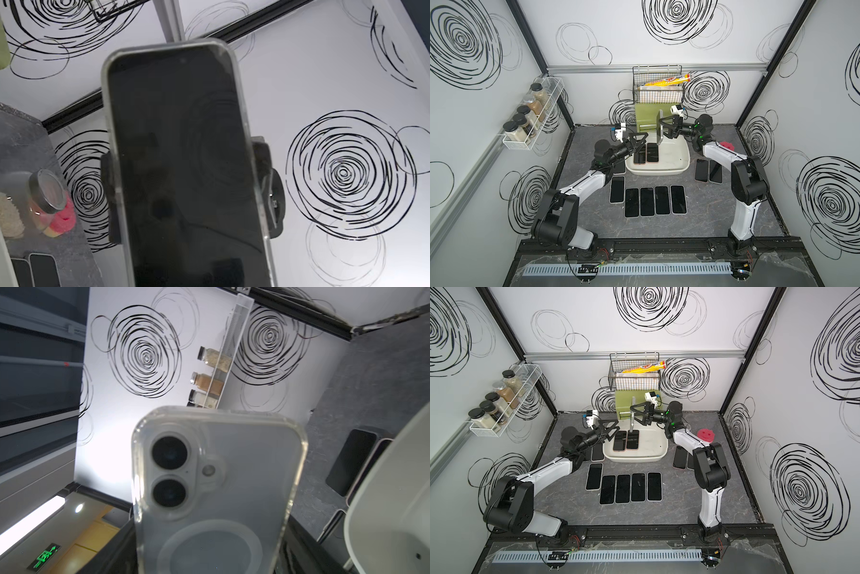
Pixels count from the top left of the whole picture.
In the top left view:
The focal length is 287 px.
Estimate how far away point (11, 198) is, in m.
0.443
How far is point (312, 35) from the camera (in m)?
0.766
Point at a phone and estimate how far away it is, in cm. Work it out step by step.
Pixel: (189, 198)
Edges: (117, 208), (258, 185)
Size in the image = √((258 - 117)² + (208 - 185)²) = 143 px
Physical size ≈ 7.7 cm
Distance from the camera = focal length · physical size / size in the image = 287 · 7.7 / 143 = 15.5 cm
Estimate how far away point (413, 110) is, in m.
0.730
